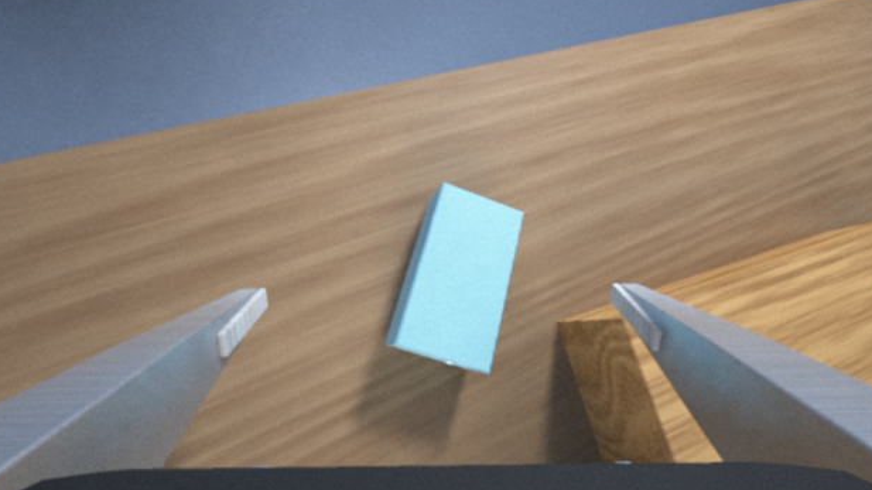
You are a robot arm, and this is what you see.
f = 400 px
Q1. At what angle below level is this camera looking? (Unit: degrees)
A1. 71

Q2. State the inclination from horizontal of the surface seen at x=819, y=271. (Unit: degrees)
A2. 0

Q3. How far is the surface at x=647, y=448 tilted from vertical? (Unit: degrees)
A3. 0

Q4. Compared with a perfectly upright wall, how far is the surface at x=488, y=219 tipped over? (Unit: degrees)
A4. 90

